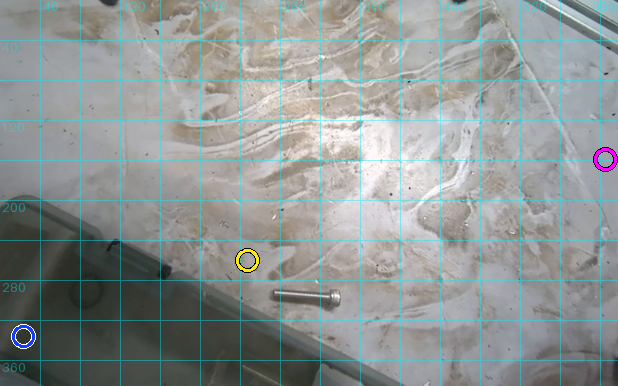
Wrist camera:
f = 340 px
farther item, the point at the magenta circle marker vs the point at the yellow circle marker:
the point at the magenta circle marker
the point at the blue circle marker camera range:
15.4 cm
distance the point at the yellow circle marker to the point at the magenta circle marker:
25.1 cm
